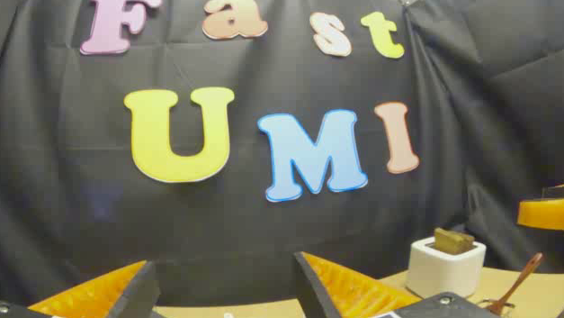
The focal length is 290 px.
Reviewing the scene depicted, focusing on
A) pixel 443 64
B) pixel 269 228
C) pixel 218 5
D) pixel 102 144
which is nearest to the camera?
pixel 102 144

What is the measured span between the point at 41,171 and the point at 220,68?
73.7 cm

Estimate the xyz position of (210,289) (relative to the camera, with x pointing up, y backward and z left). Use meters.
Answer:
(-0.475, -0.802, 0.199)

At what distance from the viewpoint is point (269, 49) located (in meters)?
1.035

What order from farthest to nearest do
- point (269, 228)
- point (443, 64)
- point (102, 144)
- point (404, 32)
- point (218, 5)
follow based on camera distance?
point (404, 32) > point (443, 64) > point (218, 5) > point (269, 228) > point (102, 144)

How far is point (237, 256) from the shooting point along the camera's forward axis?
2.800ft

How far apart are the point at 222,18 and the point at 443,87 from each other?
3.480ft

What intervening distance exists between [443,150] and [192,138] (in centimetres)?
105.6

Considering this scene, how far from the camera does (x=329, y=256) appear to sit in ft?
3.173

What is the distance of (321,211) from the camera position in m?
0.978

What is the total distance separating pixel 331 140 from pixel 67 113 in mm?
919

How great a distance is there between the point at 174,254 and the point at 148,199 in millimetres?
206

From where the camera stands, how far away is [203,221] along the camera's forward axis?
83.5 cm

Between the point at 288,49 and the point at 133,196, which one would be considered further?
the point at 288,49

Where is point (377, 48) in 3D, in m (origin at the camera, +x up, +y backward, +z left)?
(0.558, -1.203, -0.470)

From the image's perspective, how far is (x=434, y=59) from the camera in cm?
118.5

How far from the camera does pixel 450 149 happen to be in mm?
1139

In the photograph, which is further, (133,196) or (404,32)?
(404,32)

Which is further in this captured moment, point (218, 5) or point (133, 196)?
point (218, 5)

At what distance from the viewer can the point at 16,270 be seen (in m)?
0.525

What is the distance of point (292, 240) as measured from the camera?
36.47 inches

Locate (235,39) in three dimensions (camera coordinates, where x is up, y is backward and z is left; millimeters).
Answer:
(523, -1011, 168)

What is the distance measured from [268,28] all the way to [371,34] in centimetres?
52.3
